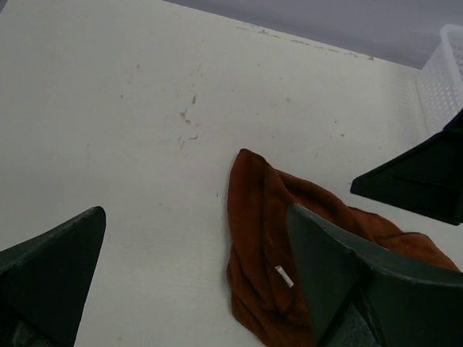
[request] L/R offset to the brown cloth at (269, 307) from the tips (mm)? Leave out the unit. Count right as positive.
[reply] 73
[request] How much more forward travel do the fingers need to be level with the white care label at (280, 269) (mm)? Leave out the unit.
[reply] 64
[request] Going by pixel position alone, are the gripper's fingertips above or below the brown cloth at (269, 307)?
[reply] above
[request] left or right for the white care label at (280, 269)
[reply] right
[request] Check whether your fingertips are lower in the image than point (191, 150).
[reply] yes
